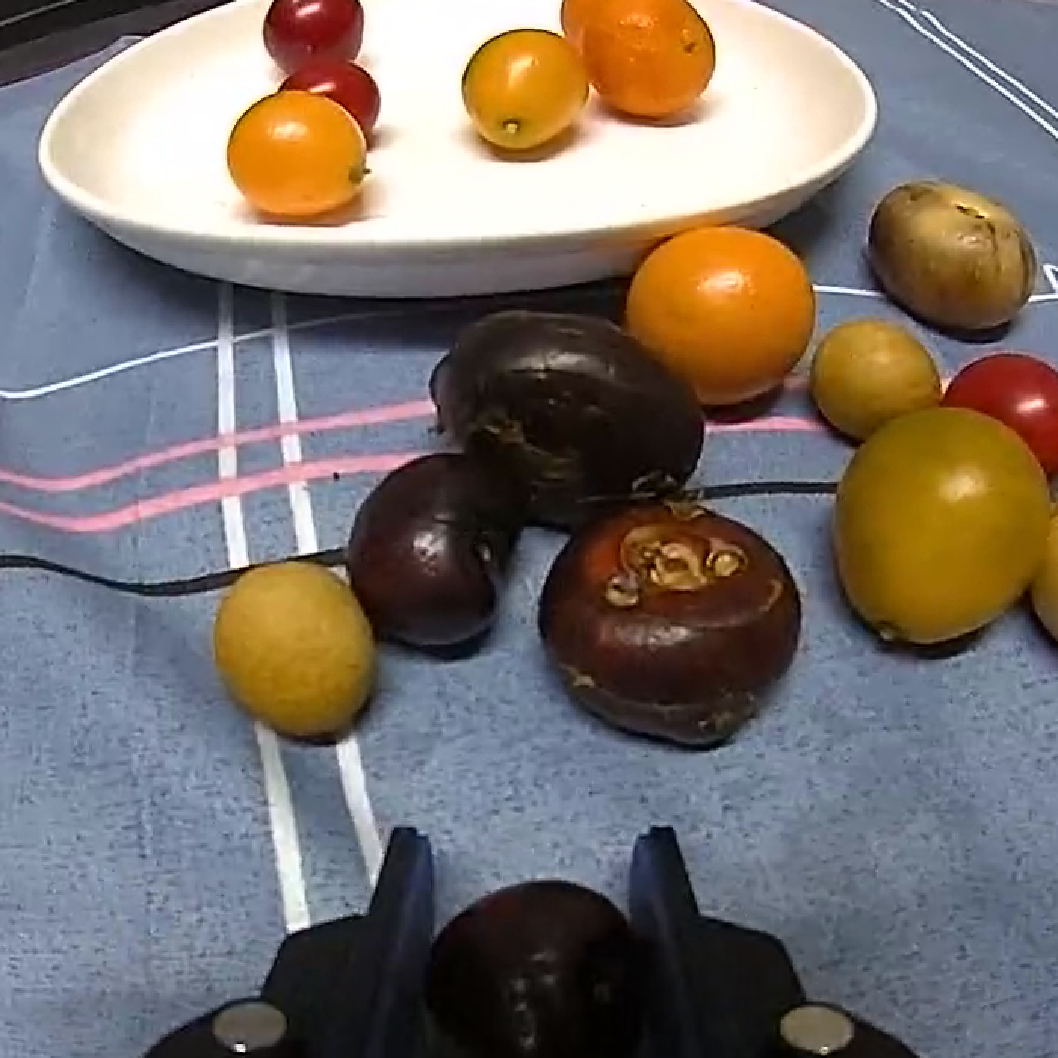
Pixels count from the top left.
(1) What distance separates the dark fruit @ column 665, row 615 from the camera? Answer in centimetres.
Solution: 13.7 cm
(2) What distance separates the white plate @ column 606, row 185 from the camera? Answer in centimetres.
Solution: 24.4 cm
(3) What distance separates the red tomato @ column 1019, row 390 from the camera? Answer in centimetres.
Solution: 16.6 cm
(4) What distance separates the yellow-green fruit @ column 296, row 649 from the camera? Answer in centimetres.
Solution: 13.6 cm
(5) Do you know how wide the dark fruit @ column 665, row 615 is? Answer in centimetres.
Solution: 3.9 cm
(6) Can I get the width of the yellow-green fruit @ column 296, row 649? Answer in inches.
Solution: 1.0 in
